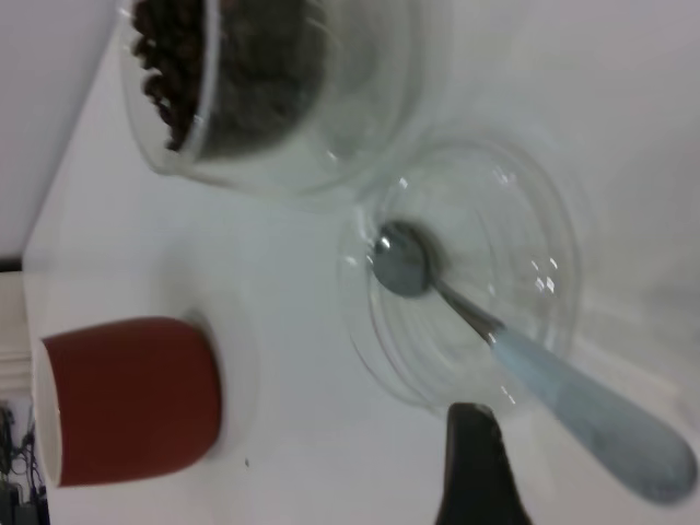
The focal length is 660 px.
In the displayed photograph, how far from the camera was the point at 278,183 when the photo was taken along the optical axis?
31.6 cm

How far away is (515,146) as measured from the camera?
0.642 ft

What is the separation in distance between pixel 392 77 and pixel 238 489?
0.249 meters

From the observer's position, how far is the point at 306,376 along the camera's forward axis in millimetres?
306

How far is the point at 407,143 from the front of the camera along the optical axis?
23.6 cm

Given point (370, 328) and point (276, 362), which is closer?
point (370, 328)

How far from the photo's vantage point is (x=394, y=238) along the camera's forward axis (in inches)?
9.44

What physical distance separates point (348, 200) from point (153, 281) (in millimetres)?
253

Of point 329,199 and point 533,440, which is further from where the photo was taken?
point 329,199

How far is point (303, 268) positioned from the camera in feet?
0.991

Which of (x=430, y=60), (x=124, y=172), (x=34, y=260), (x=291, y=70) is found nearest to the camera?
(x=291, y=70)

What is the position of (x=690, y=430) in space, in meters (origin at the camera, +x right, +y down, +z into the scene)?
(0.082, 0.038, 0.158)

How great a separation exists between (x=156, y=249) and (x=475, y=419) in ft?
1.266

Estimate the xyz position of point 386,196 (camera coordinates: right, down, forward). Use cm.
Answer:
(1.6, -2.7, 24.8)

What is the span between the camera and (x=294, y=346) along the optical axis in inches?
12.33

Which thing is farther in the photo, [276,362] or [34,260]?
[34,260]

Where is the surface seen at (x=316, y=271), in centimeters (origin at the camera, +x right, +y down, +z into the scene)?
(-1.2, 0.1, 29.3)

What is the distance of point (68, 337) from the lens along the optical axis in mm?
370

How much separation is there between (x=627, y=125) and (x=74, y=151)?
0.589 metres

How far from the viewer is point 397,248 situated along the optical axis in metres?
0.237

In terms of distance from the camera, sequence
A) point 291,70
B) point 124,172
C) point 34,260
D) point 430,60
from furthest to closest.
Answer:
point 34,260
point 124,172
point 430,60
point 291,70

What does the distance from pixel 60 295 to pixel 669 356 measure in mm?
709

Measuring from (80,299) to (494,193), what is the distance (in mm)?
561
